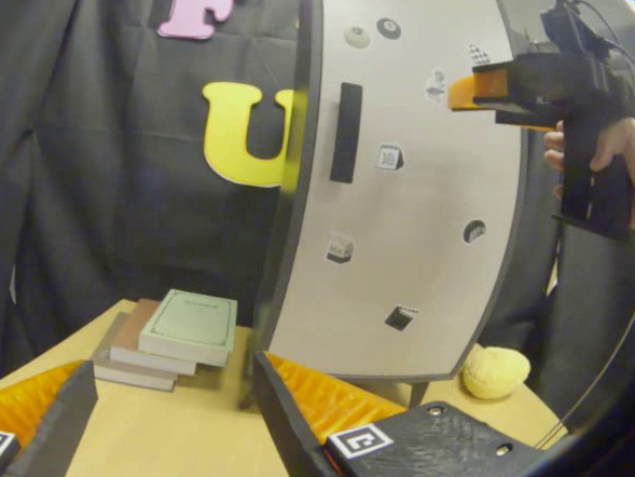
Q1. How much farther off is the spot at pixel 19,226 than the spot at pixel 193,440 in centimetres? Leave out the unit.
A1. 31.5

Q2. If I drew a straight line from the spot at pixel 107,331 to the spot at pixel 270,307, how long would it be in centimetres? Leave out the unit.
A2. 43.8

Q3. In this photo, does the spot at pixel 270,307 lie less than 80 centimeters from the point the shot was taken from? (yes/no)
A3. yes

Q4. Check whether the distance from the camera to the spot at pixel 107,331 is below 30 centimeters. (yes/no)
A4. no

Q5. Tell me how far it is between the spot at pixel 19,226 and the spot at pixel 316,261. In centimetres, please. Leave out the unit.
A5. 99.4

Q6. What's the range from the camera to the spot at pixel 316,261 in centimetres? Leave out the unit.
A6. 48.8

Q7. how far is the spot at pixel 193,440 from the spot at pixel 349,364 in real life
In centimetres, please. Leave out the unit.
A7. 30.3

